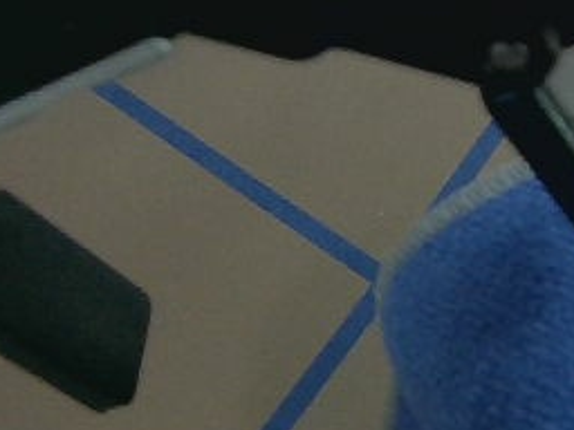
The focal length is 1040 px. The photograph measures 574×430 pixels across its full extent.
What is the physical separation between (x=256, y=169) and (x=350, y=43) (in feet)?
1.196

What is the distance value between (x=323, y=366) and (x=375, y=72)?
5.85 inches

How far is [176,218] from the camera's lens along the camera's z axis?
49.1 centimetres

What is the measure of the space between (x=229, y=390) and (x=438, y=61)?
33.6 centimetres

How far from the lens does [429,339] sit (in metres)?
0.199

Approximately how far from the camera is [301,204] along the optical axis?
0.490m

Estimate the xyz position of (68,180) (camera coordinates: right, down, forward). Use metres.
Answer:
(-0.099, -0.017, 0.502)

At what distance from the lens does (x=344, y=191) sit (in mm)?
491

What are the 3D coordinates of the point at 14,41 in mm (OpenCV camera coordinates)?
(-32, -21, 130)

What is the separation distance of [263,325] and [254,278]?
22 millimetres

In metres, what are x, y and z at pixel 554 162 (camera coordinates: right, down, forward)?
(0.038, -0.007, 0.146)

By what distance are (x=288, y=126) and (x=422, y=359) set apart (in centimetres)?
31.6

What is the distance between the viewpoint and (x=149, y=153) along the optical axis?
50.5cm

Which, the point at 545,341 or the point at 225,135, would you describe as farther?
the point at 225,135

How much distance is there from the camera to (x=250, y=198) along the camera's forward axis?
1.616 feet

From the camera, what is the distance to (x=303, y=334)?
1.525ft

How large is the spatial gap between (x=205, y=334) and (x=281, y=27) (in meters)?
0.346

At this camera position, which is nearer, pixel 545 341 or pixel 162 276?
pixel 545 341

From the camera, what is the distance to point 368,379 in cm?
45.5

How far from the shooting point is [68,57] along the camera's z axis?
13.2 cm
